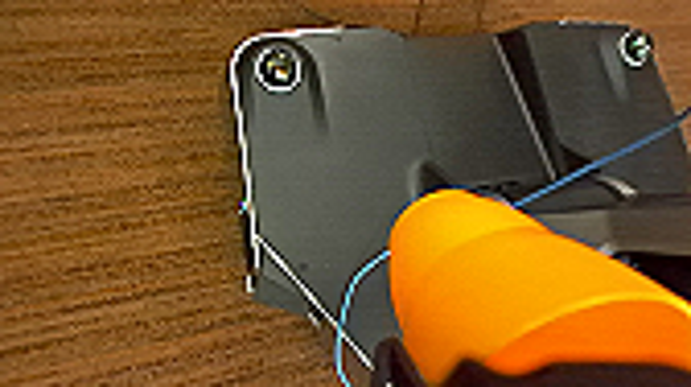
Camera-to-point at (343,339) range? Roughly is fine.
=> 40cm
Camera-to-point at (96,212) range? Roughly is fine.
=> 63cm
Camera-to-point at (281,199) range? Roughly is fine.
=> 41cm
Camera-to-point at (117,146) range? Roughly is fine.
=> 63cm
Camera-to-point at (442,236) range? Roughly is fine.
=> 14cm
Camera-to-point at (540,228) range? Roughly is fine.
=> 14cm
